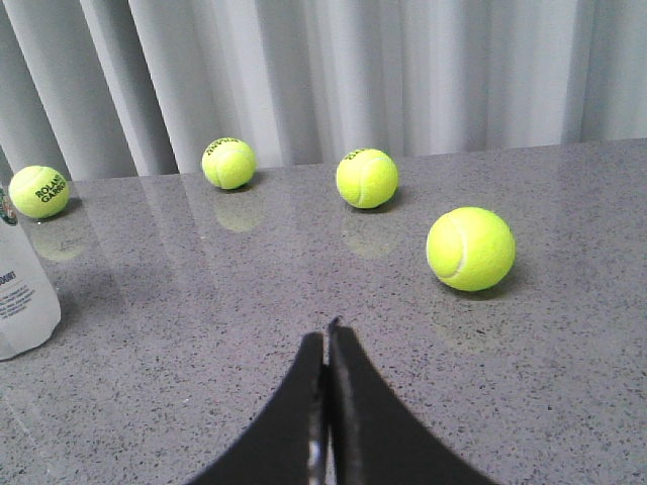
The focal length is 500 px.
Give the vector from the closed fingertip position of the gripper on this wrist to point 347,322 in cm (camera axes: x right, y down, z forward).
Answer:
(1.8, 4.0, 27.0)

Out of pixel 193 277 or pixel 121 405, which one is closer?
pixel 121 405

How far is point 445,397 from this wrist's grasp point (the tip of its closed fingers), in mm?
222

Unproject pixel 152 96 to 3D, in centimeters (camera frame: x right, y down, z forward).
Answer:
(-24.2, -19.4, 72.1)

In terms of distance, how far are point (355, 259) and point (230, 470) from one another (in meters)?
0.40

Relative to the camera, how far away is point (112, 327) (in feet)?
1.39

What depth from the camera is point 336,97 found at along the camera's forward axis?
67.6cm

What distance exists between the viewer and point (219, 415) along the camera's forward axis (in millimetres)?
325

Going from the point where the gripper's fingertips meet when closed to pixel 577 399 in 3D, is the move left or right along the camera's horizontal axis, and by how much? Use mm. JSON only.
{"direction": "right", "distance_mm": 150}

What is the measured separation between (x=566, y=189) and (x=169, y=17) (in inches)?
20.72

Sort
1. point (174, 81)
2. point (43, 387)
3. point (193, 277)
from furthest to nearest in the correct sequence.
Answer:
point (174, 81) > point (193, 277) > point (43, 387)

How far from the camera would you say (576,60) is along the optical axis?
1.964ft

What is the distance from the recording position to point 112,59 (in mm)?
675

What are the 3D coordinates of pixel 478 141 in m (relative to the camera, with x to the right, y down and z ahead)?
(0.215, -0.121, 0.680)

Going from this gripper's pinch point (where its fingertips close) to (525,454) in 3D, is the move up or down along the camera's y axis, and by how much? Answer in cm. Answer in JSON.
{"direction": "down", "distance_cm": 8.9}

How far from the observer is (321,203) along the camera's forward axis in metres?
0.58

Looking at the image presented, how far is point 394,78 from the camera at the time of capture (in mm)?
659

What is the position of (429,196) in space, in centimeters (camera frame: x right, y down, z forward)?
(12.2, -3.8, 55.7)

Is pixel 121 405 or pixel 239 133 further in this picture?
pixel 239 133

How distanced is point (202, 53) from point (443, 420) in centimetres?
57.6

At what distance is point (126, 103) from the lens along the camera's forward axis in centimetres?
70.6

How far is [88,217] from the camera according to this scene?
63.7cm

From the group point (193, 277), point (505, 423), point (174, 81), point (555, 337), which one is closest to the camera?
point (505, 423)

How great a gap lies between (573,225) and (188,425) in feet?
1.22

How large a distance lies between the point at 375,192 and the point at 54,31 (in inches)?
19.83

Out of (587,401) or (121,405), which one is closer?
(587,401)

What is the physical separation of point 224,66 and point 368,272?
1.283 feet
